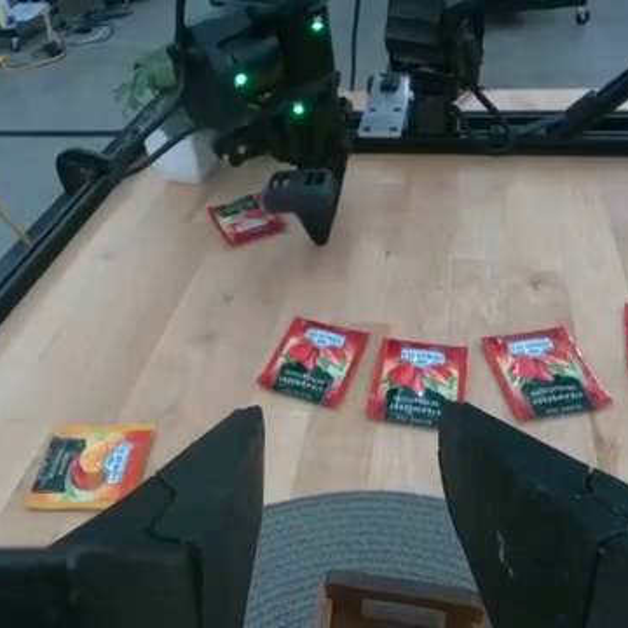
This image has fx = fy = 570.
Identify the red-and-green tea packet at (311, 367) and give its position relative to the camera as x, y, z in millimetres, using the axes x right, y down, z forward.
(13, 36, 435)
